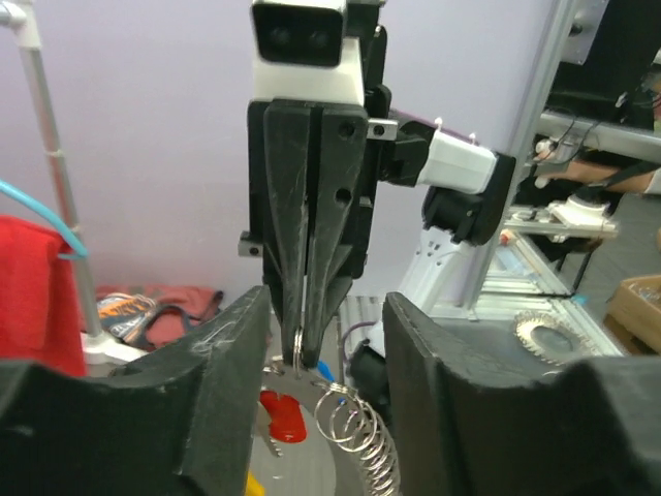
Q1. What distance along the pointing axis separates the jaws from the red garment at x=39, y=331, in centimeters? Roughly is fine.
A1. 11

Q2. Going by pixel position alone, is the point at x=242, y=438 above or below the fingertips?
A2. below

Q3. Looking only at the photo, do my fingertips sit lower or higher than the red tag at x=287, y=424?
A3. higher

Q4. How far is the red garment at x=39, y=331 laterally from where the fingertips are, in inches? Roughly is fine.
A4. left: 11

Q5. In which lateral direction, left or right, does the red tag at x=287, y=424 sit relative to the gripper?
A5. left

